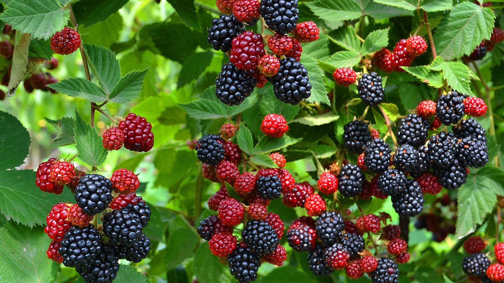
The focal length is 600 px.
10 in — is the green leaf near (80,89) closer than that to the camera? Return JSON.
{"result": false}
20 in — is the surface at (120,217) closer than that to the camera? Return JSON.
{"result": true}
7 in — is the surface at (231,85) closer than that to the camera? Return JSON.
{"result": false}
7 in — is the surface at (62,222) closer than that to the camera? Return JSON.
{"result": false}
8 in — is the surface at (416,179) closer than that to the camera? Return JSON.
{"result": false}
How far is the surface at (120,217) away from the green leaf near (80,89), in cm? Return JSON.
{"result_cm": 8.7}
